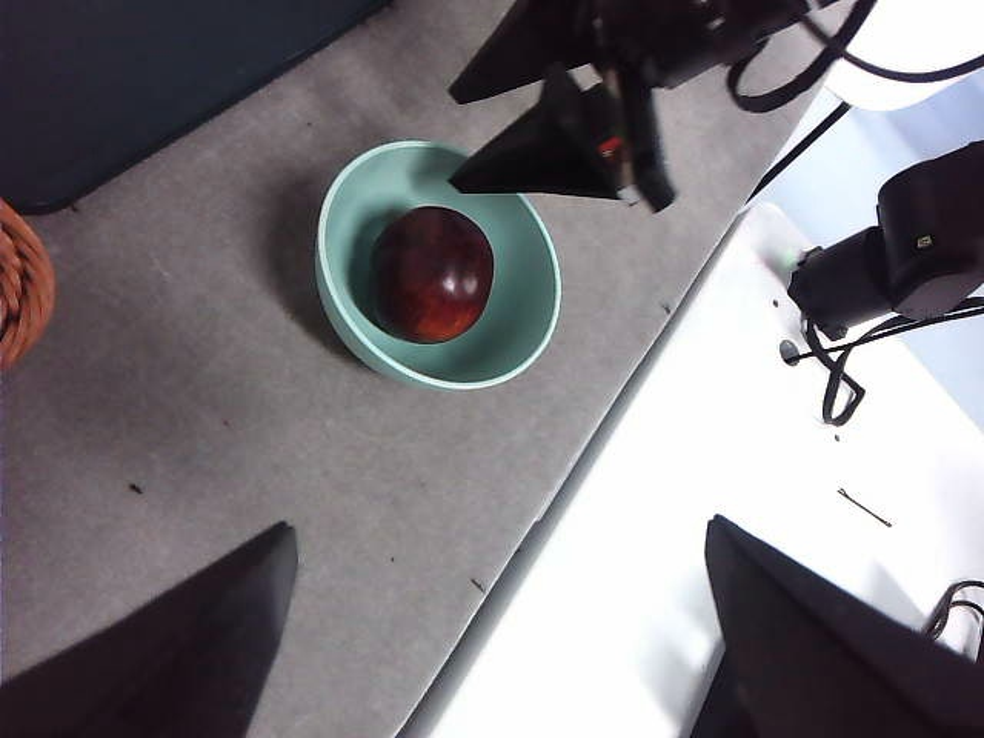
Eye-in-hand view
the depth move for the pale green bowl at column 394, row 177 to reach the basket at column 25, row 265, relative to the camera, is closer
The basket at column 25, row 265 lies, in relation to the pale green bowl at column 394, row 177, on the left side of it in the image.
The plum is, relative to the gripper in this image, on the left.
